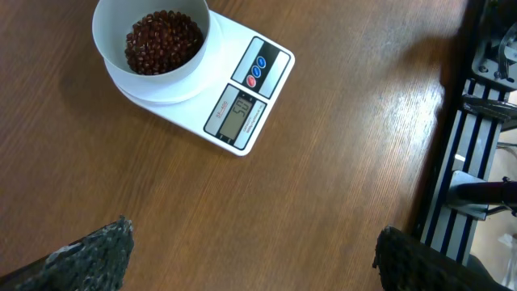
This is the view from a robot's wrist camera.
I wonder which is closer to the gripper fingertips, the bowl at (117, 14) or the scale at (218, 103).
Answer:
The scale.
